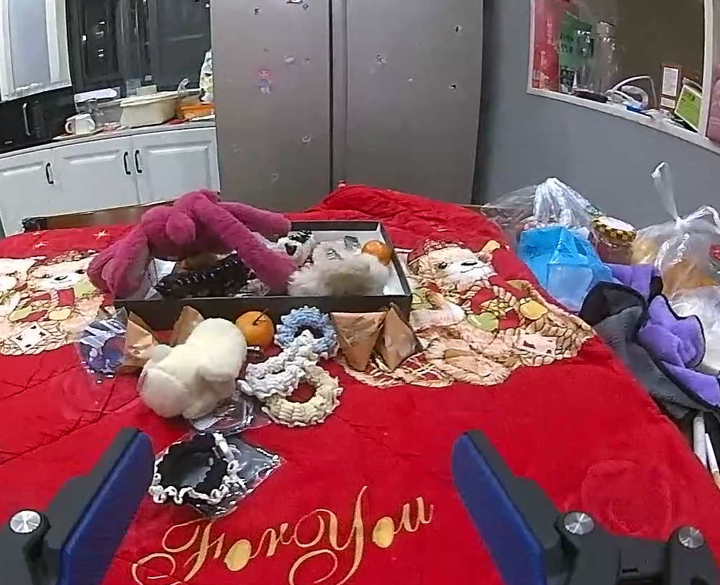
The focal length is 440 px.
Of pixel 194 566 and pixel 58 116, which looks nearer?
pixel 194 566

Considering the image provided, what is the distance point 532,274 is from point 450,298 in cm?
12.4

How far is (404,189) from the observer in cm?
150.4

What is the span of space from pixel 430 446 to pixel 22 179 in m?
2.273

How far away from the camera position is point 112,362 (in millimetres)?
363

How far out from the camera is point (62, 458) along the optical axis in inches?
10.43

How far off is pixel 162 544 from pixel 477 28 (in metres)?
1.551

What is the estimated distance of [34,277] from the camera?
51.5 centimetres

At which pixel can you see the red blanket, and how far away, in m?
(559, 445), 0.316 m

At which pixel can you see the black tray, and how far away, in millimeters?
[238, 303], 418 millimeters

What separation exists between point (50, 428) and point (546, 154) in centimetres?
123.3

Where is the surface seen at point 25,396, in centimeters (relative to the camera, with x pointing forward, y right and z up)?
(31.7, -31.3, -9.7)

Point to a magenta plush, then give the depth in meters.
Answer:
[196, 238], 0.449 meters

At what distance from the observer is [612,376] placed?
0.382 meters

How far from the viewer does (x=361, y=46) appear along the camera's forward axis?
4.110 ft

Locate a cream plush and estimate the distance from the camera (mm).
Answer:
(193,366), 309 mm

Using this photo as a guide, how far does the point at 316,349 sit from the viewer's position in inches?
15.22

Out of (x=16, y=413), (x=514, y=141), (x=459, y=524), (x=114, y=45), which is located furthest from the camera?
(x=114, y=45)

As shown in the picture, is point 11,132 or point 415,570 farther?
point 11,132

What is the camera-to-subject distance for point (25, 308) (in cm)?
44.2

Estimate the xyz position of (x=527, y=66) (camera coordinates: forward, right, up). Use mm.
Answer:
(1124, 523, 674)
